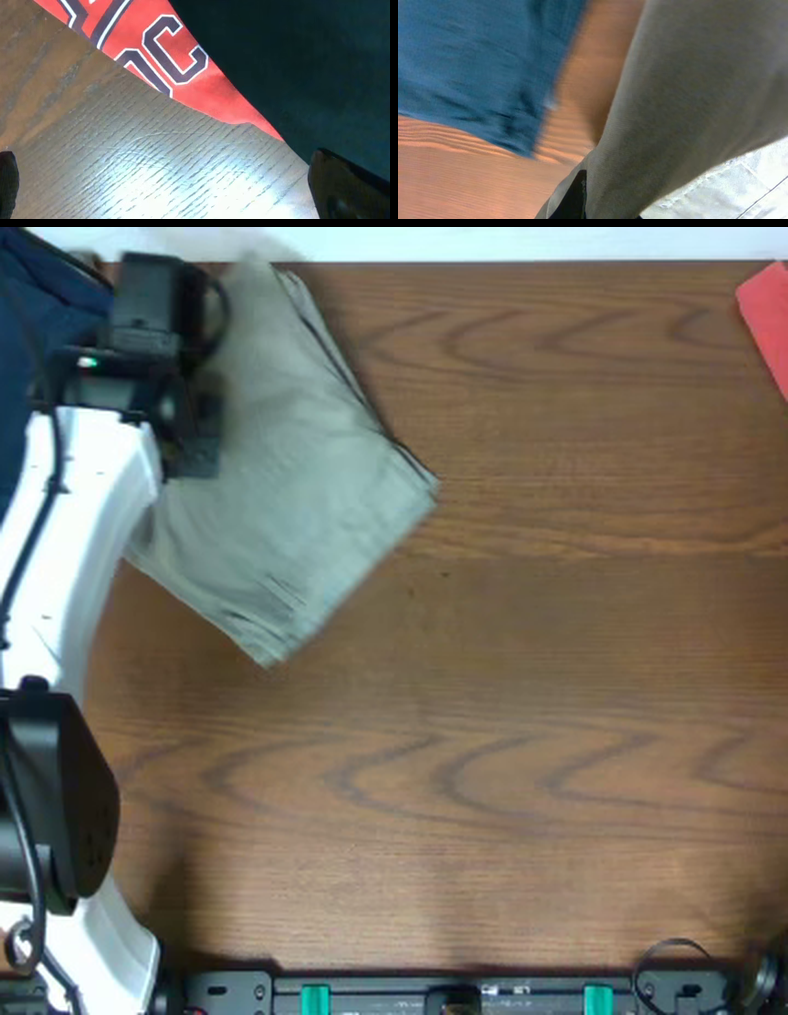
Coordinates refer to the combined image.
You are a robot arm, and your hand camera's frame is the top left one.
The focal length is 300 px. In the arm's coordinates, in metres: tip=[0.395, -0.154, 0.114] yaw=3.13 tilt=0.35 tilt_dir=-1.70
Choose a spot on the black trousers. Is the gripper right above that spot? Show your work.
Black trousers: at (310, 4)
Spot straight below the gripper: (153, 100)
Gap right in the image ≈ 0.105 m
Gap up in the image ≈ 0.069 m
Image right, in the arm's axes = (cos(yaw), sin(yaw)) = (cos(3.13), sin(3.13)) = (-1.000, 0.012)
Image up, in the arm's axes = (-sin(yaw), cos(yaw)) = (-0.012, -1.000)
Move = gap right × image right + gap up × image up = 0.105 × (-1.000, 0.012) + 0.069 × (-0.012, -1.000) = (-0.106, -0.068) m
New position = tip + move = (0.395, -0.154) + (-0.106, -0.068) = (0.289, -0.222) m
Length of the move = √((-0.106)² + (-0.068)²) = 0.126 m
Lined up (within 0.02 m)? 0.126 ≥ 0.02, so no
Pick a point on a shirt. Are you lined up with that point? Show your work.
Shirt: at (144, 40)
Spot straight below the gripper: (153, 100)
Gap right in the image ≈ -0.007 m
Gap up in the image ≈ 0.043 m
Image right, in the arm's axes = (cos(yaw), sin(yaw)) = (cos(3.13), sin(3.13)) = (-1.000, 0.012)
Image up, in the arm's axes = (-sin(yaw), cos(yaw)) = (-0.012, -1.000)
Move = gap right × image right + gap up × image up = -0.007 × (-1.000, 0.012) + 0.043 × (-0.012, -1.000) = (0.006, -0.043) m
New position = tip + move = (0.395, -0.154) + (0.006, -0.043) = (0.401, -0.197) m
Length of the move = √(0.006² + (-0.043)²) = 0.043 m
Lined up (within 0.02 m)? 0.043 ≥ 0.02, so no
